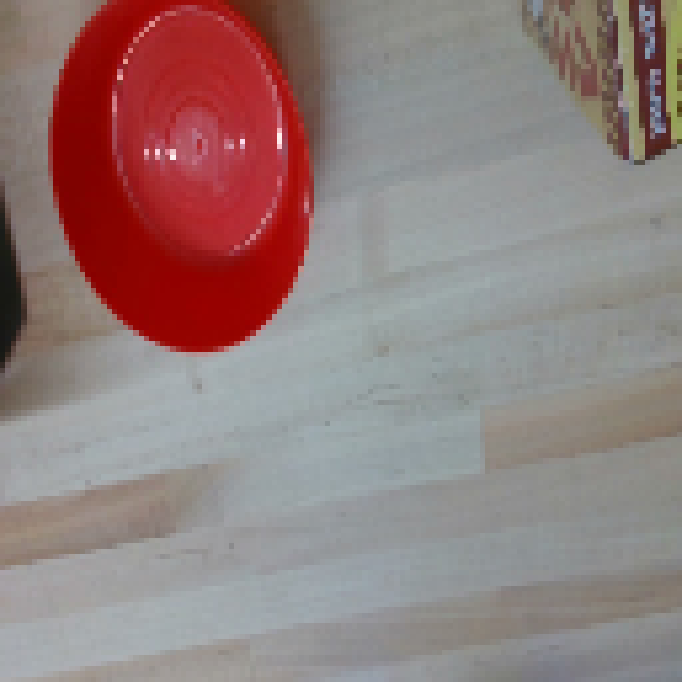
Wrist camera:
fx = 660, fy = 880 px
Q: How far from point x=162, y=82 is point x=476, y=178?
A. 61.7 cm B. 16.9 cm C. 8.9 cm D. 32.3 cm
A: B
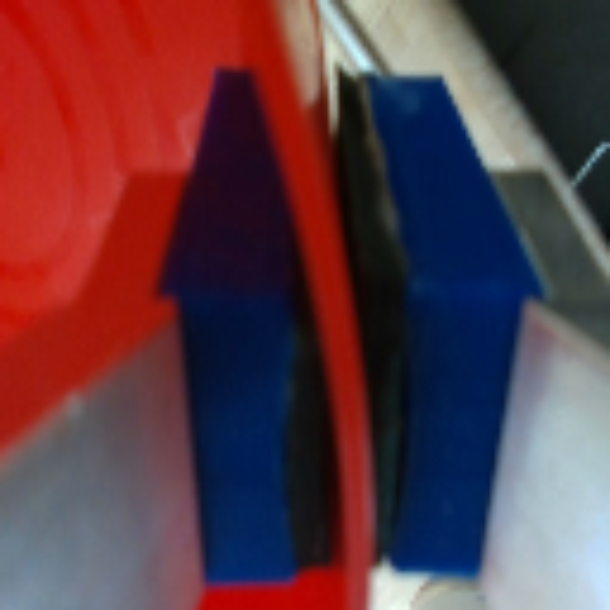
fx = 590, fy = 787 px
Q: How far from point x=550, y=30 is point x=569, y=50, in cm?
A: 1.3 cm.
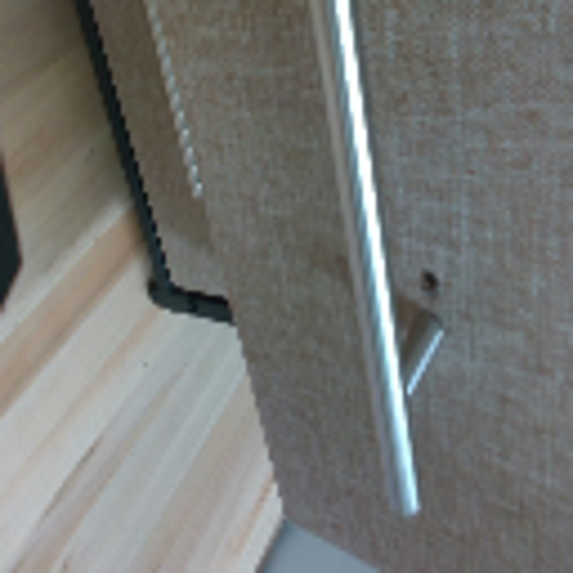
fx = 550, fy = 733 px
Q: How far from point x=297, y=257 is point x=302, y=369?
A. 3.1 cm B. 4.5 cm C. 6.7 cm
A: B
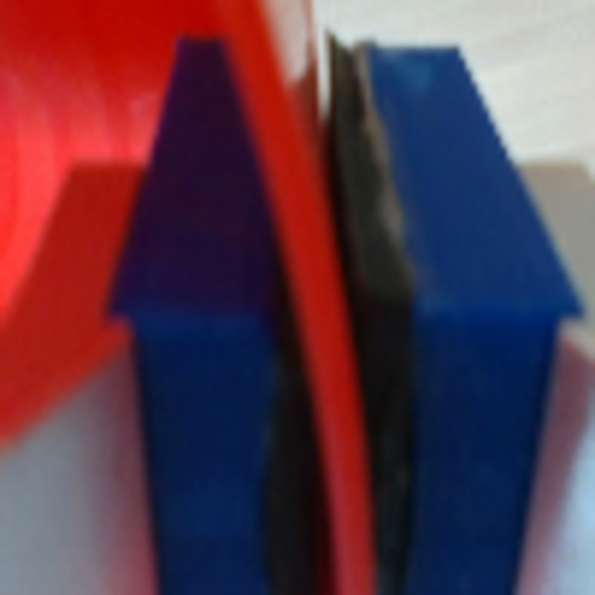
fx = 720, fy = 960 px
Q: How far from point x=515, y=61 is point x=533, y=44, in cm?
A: 1.0 cm.
